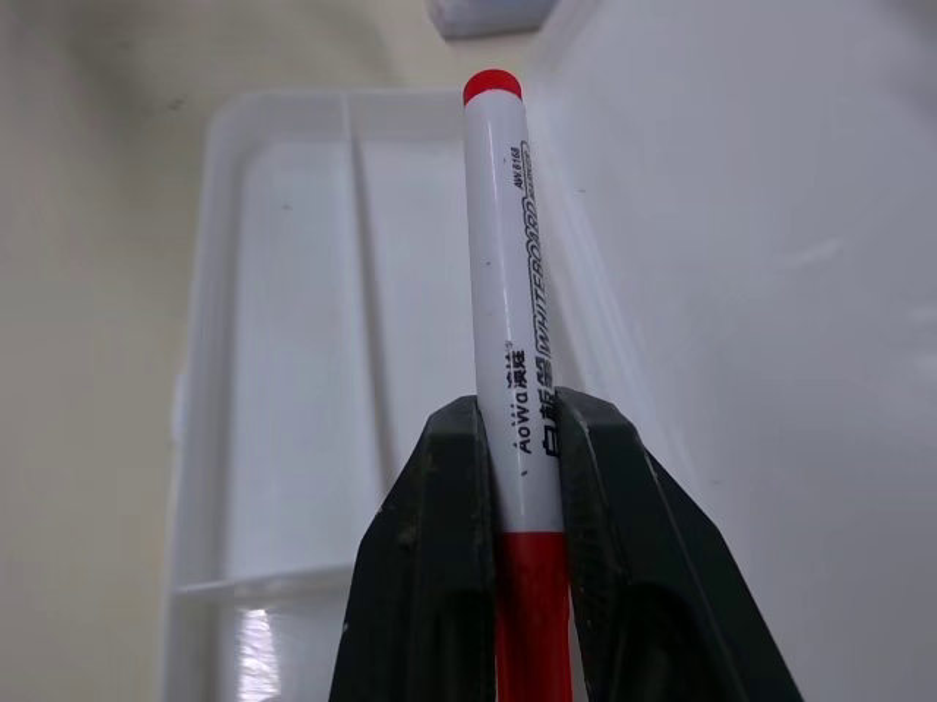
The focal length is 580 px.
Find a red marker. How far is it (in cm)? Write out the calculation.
Pixel: (505, 263)
Edge pixels: (477, 388), (552, 384)
Size in pixels = sqrt((552 - 477)^2 + (388 - 384)^2) = 75 px
Physical size ≈ 1.2 cm
Depth = focal length * physical size / size in pixels = 580 * 1.2 / 75 = 9.3 cm
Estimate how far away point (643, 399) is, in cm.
14.3
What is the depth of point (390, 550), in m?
0.06
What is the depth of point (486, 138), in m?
0.11
